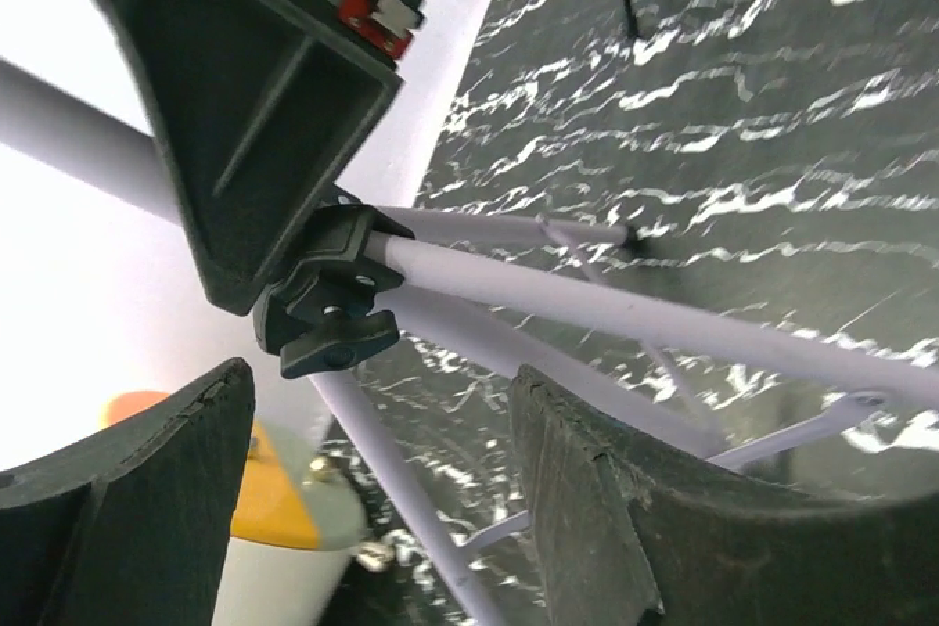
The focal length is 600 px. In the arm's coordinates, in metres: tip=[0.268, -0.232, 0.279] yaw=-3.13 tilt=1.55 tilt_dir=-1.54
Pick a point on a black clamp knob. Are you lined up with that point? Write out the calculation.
Black clamp knob: pixel (331, 328)
Going straight down, the gripper lands at: (808, 554)
Offset right in the image: about -0.019 m
Offset up in the image: about 0.021 m
Image right, in the arm's axes = (cos(yaw), sin(yaw)) = (cos(-3.13), sin(-3.13)) = (-1.000, -0.012)
Image up, in the arm's axes = (-sin(yaw), cos(yaw)) = (0.012, -1.000)
Move = offset right * image right + offset up * image up = -0.019 * (-1.000, -0.012) + 0.021 * (0.012, -1.000) = (0.019, -0.021) m
New position = tip + move = (0.268, -0.232) + (0.019, -0.021) = (0.287, -0.253) m
Length of the move = sqrt(0.019^2 + (-0.021)^2) = 0.028 m
Lined up (within 0.02 m)? 0.028 >= 0.02, so no
